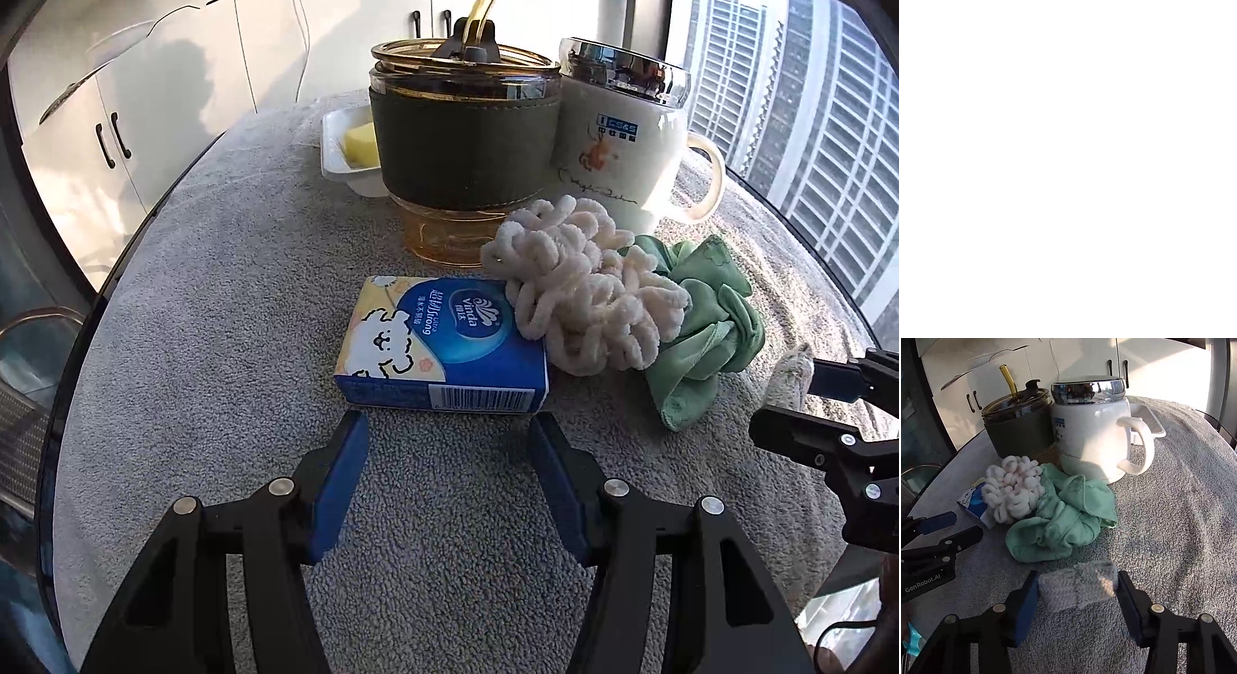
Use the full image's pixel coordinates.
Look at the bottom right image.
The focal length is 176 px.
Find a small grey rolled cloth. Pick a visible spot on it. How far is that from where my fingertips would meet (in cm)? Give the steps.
Where the fingertips would meet: pixel (1078, 578), depth ≈ 12.9 cm
Small grey rolled cloth: pixel (1078, 586), depth ≈ 9.9 cm
Forward = object depth - fingertip depth = 9.9 - 12.9 = -3.0 cm
Right of the fingertips ≈ 0.0 cm
Down from the fingertips ≈ -0.4 cm
Distance = sqrt(forward^2 + right^2 + down^2) = sqrt((-3.0)^2 + 0.0^2 + (-0.4)^2) = 3.0 cm
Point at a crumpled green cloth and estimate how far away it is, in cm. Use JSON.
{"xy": [1059, 520], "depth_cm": 12.1}
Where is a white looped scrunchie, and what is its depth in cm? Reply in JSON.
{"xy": [1012, 491], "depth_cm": 14.5}
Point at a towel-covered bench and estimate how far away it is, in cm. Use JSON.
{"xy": [1206, 531], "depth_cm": 14.6}
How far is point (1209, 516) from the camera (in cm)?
15.5
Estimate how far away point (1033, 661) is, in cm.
10.3
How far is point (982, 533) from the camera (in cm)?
17.3
